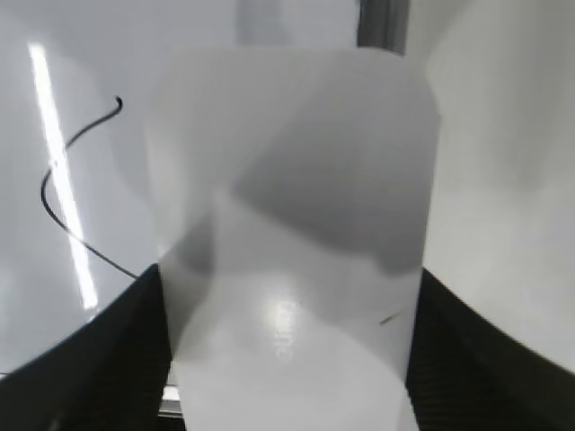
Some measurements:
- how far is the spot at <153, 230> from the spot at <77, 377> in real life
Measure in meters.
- ~0.141 meters
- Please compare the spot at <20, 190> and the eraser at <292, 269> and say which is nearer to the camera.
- the eraser at <292, 269>
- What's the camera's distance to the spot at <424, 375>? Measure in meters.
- ~0.098 meters
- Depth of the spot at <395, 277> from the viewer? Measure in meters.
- ~0.103 meters
